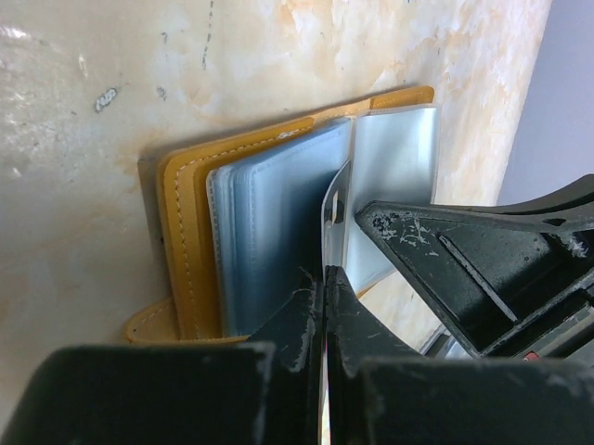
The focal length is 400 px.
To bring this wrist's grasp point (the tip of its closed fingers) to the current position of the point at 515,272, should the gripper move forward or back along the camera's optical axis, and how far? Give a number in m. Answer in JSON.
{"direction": "forward", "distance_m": 0.019}

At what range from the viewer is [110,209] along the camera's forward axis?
0.299 ft

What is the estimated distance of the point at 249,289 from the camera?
120 mm

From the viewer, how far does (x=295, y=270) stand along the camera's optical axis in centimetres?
13.7

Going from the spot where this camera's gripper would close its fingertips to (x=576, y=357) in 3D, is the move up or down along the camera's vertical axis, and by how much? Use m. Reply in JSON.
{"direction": "down", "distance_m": 0.034}

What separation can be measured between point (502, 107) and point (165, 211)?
1.269 feet

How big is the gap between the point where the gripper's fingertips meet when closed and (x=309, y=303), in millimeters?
44

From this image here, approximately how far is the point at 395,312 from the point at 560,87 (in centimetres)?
42.2

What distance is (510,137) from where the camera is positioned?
469mm

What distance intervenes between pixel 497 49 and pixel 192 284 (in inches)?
12.48

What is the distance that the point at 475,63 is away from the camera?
10.83 inches

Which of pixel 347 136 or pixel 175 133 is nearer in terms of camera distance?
pixel 175 133

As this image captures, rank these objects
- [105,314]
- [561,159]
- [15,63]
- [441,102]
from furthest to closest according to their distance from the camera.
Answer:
1. [561,159]
2. [441,102]
3. [105,314]
4. [15,63]

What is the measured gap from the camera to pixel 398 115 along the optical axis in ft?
0.57

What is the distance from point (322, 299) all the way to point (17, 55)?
0.08 meters

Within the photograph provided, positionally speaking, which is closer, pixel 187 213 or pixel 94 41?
pixel 94 41

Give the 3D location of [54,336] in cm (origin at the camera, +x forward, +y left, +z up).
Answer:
(8.9, 5.2, -2.5)

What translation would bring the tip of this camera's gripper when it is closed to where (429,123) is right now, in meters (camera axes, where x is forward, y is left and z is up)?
(0.037, -0.052, 0.066)

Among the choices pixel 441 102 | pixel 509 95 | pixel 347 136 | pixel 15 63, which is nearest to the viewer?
pixel 15 63

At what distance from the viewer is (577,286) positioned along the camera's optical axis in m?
0.15

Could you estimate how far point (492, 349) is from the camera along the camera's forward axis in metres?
0.16

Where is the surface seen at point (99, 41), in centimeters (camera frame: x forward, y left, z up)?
(7.9, 3.8, 3.5)

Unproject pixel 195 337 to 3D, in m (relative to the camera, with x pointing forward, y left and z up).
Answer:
(0.115, 0.029, -0.033)

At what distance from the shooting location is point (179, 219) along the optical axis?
101 mm

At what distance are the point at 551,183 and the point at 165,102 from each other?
0.58m
